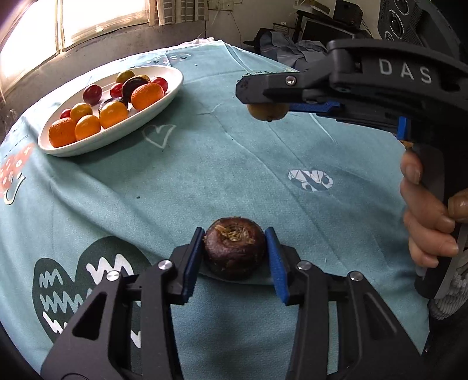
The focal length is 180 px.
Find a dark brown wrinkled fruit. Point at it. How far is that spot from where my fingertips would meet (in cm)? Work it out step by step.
Where the fingertips would meet: pixel (233, 232), depth ≈ 13.1 cm
Dark brown wrinkled fruit: pixel (234, 242), depth ≈ 10.2 cm
Ahead = object depth − fingertip depth = 10.2 − 13.1 = -2.9 cm
Right of the fingertips ≈ 0.1 cm
Down from the fingertips ≈ -0.1 cm
Distance = √(ahead² + right² + down²) = √((-2.9)² + 0.1² + (-0.1)²) = 2.9 cm
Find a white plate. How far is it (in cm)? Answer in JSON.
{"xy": [137, 119], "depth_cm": 15.7}
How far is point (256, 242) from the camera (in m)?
0.104
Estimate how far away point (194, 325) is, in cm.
8.5
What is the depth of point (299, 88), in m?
0.074
